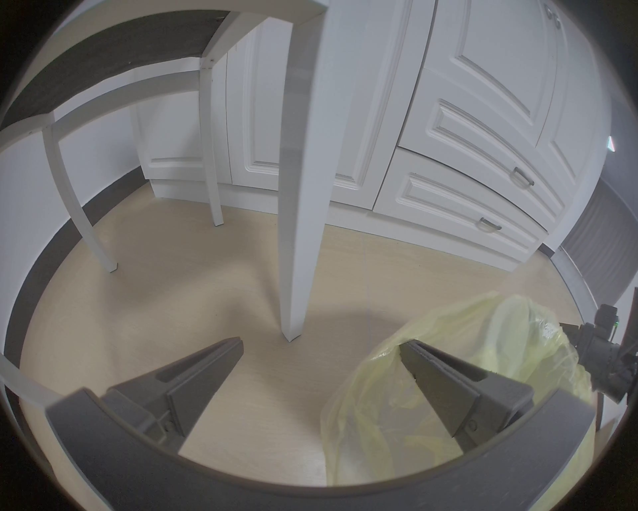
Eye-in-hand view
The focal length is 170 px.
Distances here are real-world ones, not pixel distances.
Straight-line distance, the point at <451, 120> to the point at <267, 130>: 41.2 centimeters.
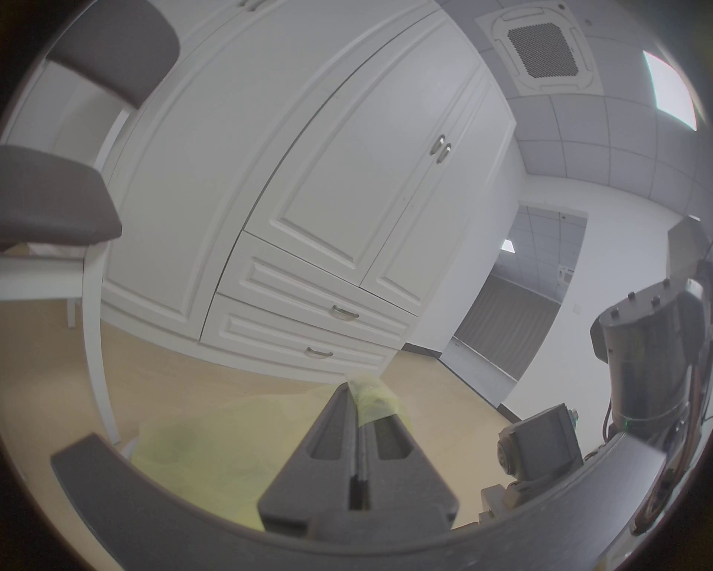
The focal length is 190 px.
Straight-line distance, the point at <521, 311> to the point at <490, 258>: 486.3 centimeters.
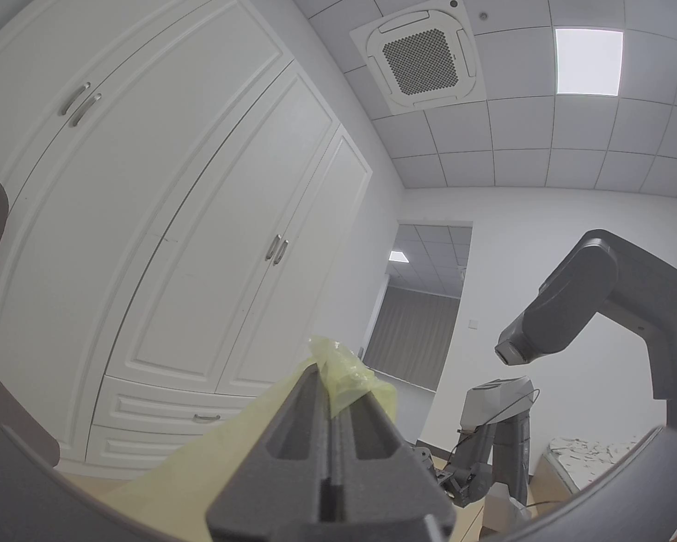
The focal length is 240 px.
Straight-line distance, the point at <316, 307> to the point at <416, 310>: 662.3 centimeters.
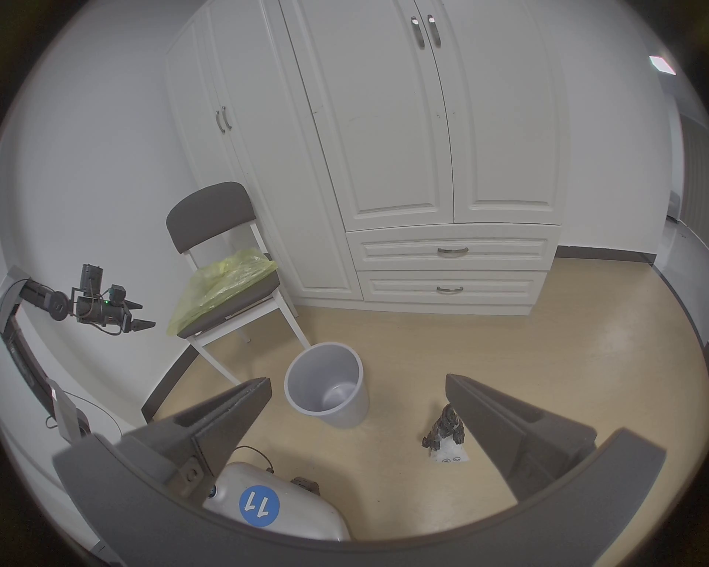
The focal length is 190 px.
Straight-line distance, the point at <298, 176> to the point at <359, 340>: 72.8 centimeters.
